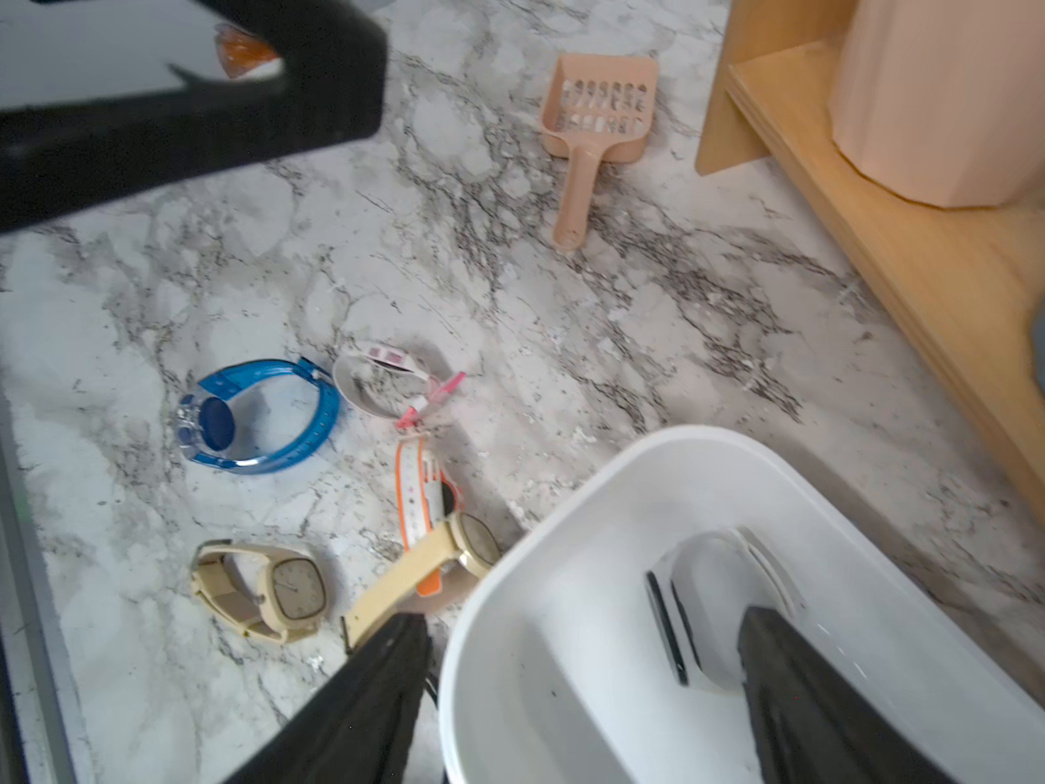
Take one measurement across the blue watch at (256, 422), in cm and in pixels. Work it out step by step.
Physical size ≈ 6.4 cm
Opposite edges: (255, 360), (258, 473)
Size in the image = √((258 - 255)² + (473 - 360)²) = 113 px
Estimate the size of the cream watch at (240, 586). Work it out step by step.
Physical size ≈ 6.9 cm
Opposite edges: (191, 576), (326, 605)
Size in the image = √((326 - 191)² + (605 - 576)²) = 138 px
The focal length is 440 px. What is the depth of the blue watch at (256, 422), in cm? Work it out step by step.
Distance = focal length × physical size / size in the image = 440 × 6.4 / 113 = 24.9 cm
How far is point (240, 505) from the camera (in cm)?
25.1
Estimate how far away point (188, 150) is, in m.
0.06
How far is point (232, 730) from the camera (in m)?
0.21
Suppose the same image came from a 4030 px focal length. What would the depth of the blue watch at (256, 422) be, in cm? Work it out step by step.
Distance = focal length × physical size / size in the image = 4030 × 6.4 / 113 = 228.2 cm
